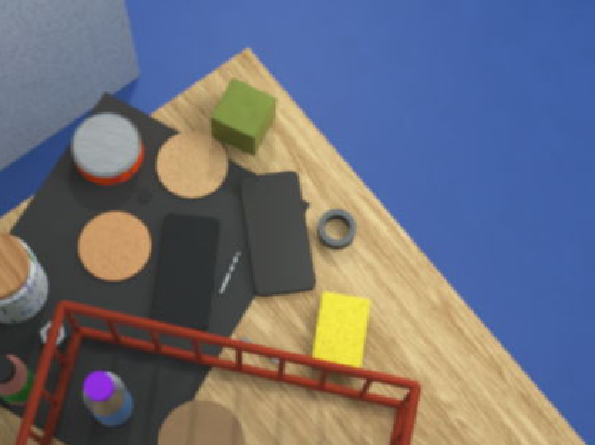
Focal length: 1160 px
Measure the can at 107,148 to pixel 29,431, straight line. In meters, please.
Answer: approx 0.37 meters
Work out how far pixel 110,432 is from the camera's viewpoint. In meters, please.
Answer: Depth: 1.34 meters.
Along the viewing direction, how far away is the coaster at 192,164 in meters?
Answer: Estimated at 1.44 meters.
what is distance of the can at 107,148 to the camera
In meters, please.
Answer: Roughly 1.41 meters.
In this photo, does the block at 244,117 lie less than 0.7 meters from the point the shot was taken from? Write 1 for yes and 0 for no.
Answer: 0
If you measured from the camera, would pixel 60,377 or pixel 61,128 be closer?
Answer: That's pixel 60,377.
